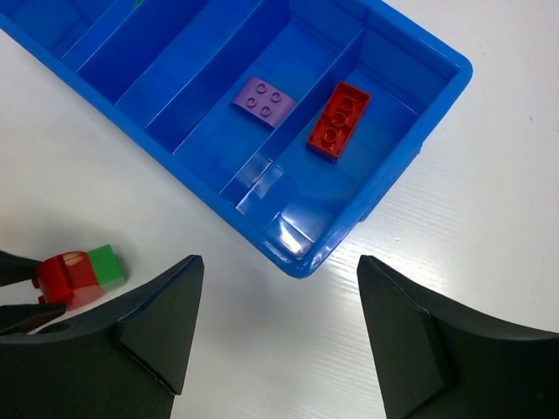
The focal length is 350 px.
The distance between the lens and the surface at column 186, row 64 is 342 mm.
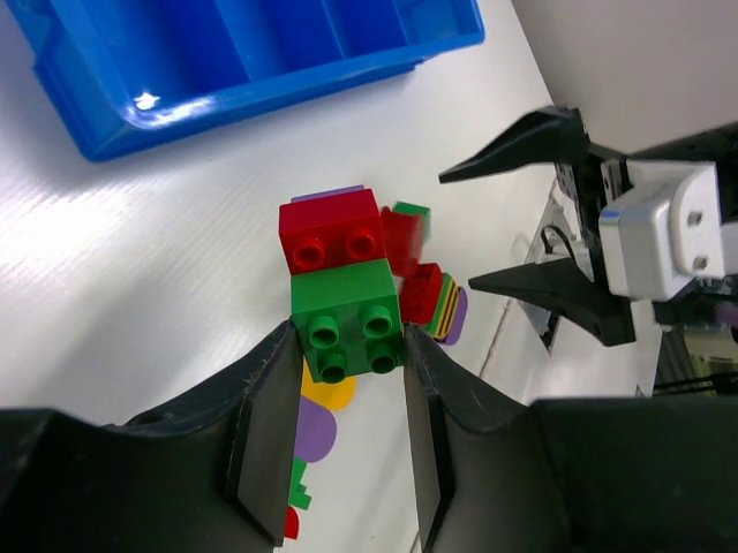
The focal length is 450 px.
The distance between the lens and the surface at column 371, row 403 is 402 mm.
